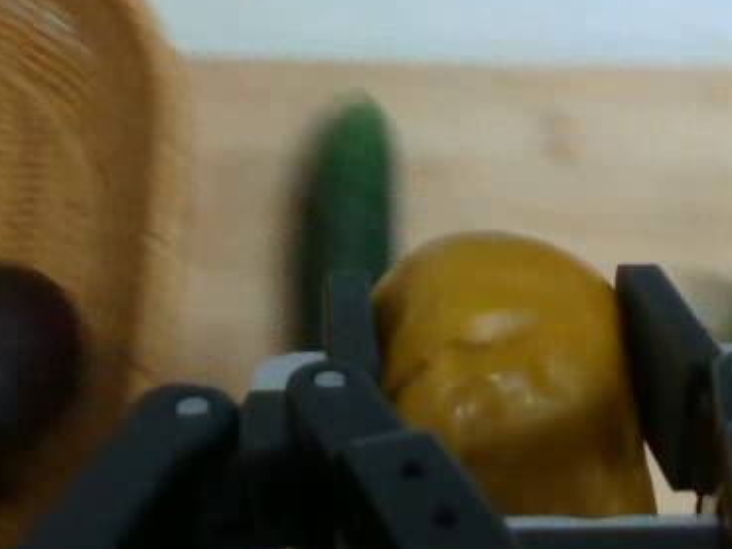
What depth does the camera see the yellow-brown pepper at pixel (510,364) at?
17.3 cm.
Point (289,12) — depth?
51.4 cm.
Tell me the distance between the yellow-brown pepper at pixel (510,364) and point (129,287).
27.0 cm.
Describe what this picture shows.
A dark gripper holds a shiny yellow-brown object above a light wooden surface, with a blurry long green object behind it and a brown wooden-looking container holding a dark round object on the left.
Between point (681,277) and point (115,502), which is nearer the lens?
Point (115,502).
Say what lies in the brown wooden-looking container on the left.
A dark, rounded object is in the container on the left.
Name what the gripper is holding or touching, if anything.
A shiny yellow-brown pepper-like object
